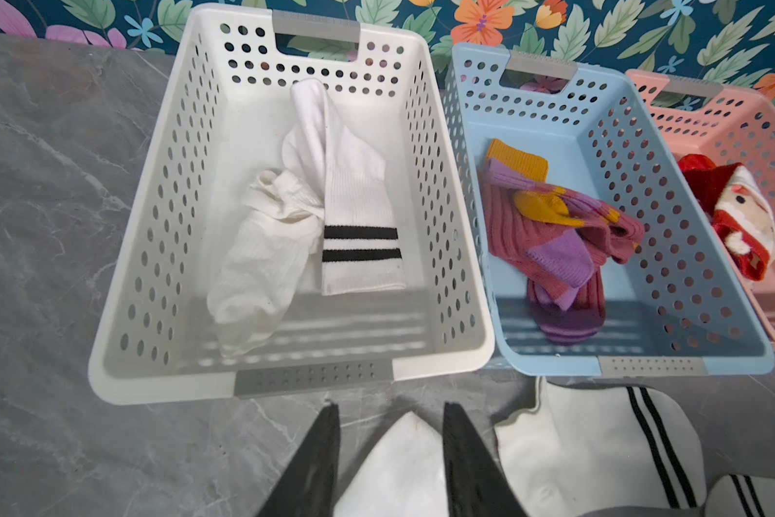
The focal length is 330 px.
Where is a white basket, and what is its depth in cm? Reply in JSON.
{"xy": [346, 340], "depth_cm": 25.7}
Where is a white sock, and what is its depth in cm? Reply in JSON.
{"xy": [336, 162], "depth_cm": 26.8}
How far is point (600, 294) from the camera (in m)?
0.310
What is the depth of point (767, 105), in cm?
40.2
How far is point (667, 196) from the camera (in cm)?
30.7
